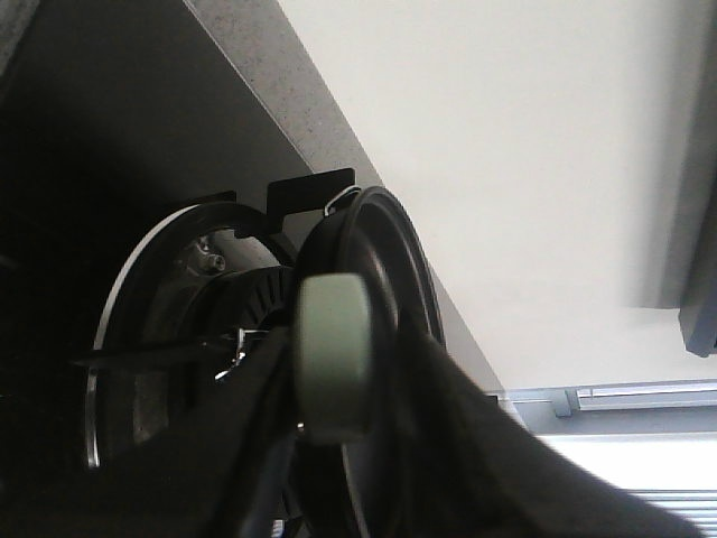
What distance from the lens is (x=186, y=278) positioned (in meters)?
0.23

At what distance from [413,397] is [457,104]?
1.305 feet

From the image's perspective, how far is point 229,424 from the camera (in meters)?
0.08

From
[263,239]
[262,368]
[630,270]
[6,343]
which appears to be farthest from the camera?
[630,270]

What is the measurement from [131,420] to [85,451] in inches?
0.66

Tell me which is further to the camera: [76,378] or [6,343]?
[76,378]

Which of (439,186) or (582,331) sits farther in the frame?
(582,331)

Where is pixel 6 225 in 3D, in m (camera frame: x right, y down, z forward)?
(-0.112, -0.006, 0.176)

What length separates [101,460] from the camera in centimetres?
18.3

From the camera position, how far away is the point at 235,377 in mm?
94

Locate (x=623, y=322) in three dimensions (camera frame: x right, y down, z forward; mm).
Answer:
(402, 119, 843)

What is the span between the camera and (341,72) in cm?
44.2

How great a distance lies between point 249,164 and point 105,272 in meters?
0.13

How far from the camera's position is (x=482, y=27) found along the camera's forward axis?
0.39 m

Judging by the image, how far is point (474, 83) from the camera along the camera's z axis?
0.44m

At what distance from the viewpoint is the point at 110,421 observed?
0.611 feet

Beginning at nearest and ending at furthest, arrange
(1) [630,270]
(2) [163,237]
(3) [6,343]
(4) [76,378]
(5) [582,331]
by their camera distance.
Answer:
(3) [6,343] < (4) [76,378] < (2) [163,237] < (1) [630,270] < (5) [582,331]

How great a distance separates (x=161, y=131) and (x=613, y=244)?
0.56m

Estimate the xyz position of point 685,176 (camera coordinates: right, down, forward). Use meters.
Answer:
(0.311, -0.065, 0.529)

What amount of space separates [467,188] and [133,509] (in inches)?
21.28

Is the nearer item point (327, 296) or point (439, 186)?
point (327, 296)

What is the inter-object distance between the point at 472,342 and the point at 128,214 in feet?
2.60

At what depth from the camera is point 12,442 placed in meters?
0.17
